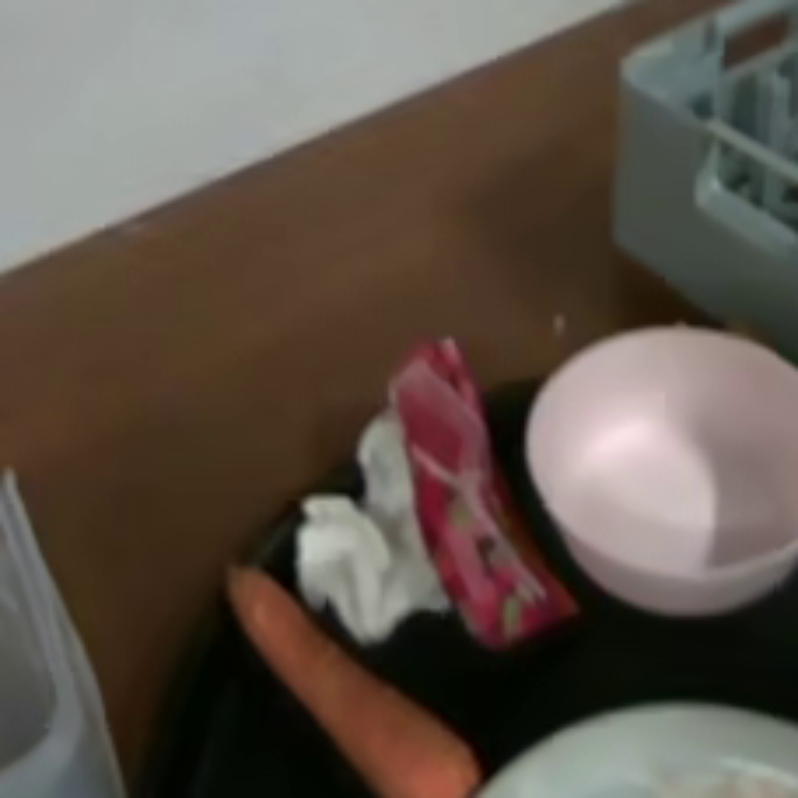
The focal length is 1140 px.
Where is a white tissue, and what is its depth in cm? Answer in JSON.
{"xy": [358, 547], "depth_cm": 44.7}
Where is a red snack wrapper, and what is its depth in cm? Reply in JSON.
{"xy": [505, 593], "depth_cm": 42.9}
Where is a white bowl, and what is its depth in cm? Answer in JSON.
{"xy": [687, 442], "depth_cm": 49.0}
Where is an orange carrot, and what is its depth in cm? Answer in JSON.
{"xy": [414, 761], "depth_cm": 37.6}
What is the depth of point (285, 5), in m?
0.662
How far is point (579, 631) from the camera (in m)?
0.438
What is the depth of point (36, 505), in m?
0.517
